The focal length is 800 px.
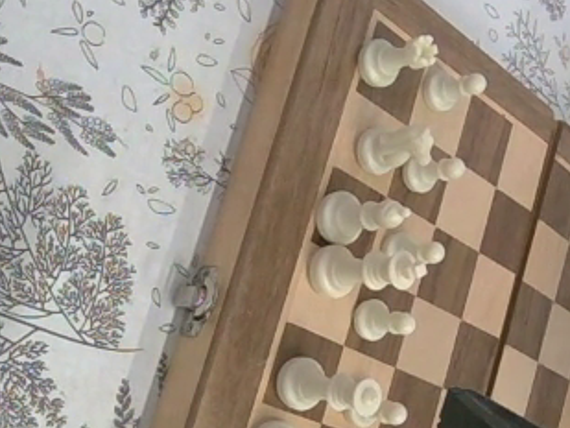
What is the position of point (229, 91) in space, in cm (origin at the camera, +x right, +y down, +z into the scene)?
(-2.1, -4.5, 30.3)

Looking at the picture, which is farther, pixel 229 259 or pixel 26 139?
pixel 229 259

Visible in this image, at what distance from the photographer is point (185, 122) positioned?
290mm

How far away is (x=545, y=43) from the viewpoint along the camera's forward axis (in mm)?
430

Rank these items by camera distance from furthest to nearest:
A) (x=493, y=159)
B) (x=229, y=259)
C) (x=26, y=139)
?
(x=493, y=159) → (x=229, y=259) → (x=26, y=139)

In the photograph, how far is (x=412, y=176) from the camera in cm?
32.1

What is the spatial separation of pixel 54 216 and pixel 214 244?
0.059 meters

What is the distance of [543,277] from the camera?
379mm

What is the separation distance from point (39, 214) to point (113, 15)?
73mm

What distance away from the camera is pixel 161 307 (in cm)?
28.0

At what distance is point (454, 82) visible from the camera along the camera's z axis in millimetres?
333

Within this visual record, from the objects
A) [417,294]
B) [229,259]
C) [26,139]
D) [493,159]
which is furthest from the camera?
[493,159]

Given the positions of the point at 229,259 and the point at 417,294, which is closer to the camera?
the point at 229,259

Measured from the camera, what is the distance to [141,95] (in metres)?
0.279

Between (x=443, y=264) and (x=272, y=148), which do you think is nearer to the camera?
(x=272, y=148)

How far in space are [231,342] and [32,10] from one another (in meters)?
0.126

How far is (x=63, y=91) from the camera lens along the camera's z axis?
0.856ft

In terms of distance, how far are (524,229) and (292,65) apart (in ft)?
0.472

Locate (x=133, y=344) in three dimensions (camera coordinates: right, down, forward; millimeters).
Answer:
(-53, 46, 272)

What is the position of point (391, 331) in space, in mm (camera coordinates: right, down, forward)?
(39, 44, 297)

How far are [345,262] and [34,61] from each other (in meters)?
0.128

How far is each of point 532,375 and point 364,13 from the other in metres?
0.183

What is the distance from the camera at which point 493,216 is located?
35.6 centimetres
